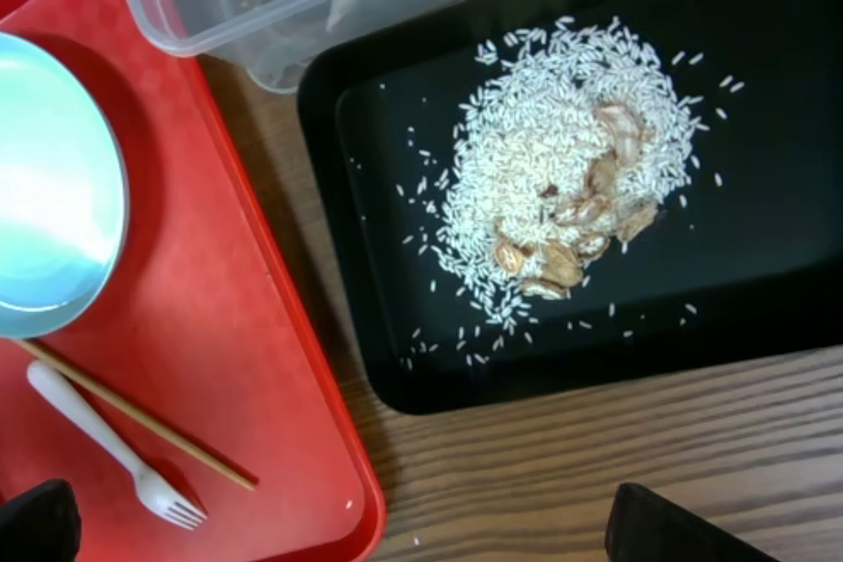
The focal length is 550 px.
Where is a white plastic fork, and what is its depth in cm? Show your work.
Position in the image: (155, 493)
Endpoints: (29, 368), (192, 527)
Apparent size = sqrt((192 - 29)^2 + (527 - 368)^2) = 228 px
Actual size ≈ 15.4 cm
Depth = focal length * actual size / apparent size = 550 * 15.4 / 228 = 37.1 cm
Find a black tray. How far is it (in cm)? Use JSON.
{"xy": [768, 256], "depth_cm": 26.6}
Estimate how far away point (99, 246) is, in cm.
34.3
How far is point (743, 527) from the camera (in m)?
0.295
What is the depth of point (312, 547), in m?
0.356
